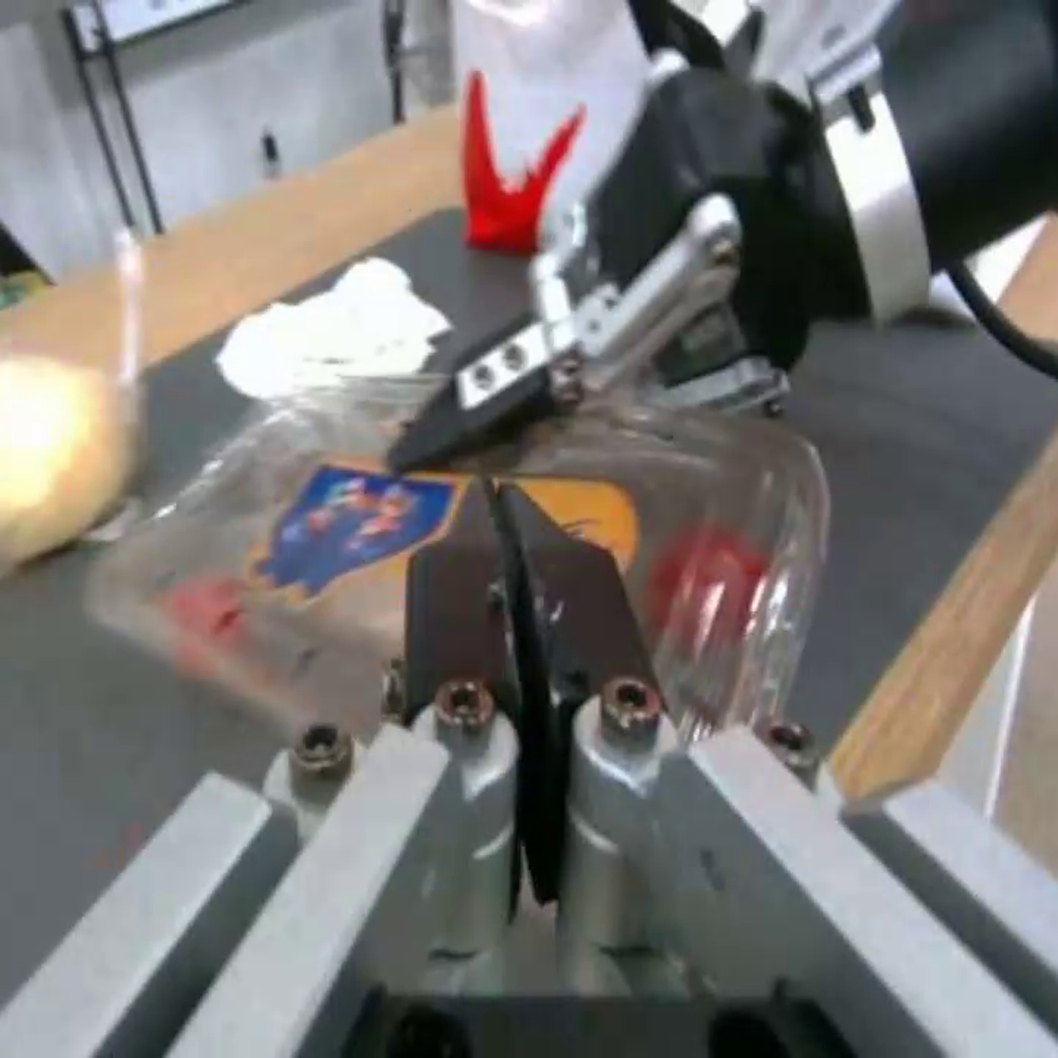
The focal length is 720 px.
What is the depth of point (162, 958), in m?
0.066
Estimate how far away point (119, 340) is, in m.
0.519
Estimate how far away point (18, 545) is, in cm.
28.9
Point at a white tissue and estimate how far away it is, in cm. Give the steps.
Pixel: (369, 328)
Edges: (239, 390), (423, 300)
Size in pixels = √((423 − 239)² + (390 − 300)²) = 205 px
Physical size ≈ 10.7 cm
Distance from the camera = focal length × physical size ÷ size in pixels = 720 × 10.7 ÷ 205 = 37.6 cm
